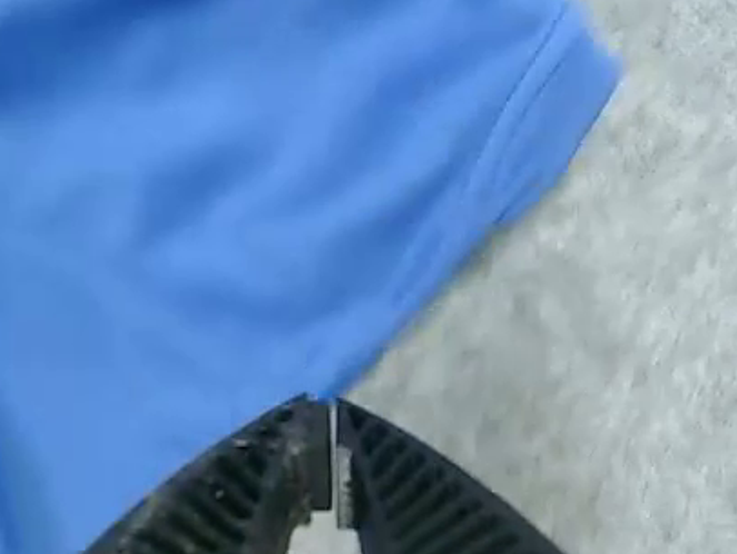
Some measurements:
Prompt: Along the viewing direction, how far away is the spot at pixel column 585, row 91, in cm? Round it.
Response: 24 cm

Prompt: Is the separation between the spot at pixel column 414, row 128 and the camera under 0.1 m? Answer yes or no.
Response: no

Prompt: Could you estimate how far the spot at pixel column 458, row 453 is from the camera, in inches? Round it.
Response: 9 in

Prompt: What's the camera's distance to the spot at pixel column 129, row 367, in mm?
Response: 201 mm

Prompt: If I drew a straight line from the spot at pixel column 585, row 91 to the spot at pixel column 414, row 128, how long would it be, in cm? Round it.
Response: 6 cm

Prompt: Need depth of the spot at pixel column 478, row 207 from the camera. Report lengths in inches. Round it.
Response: 9 in

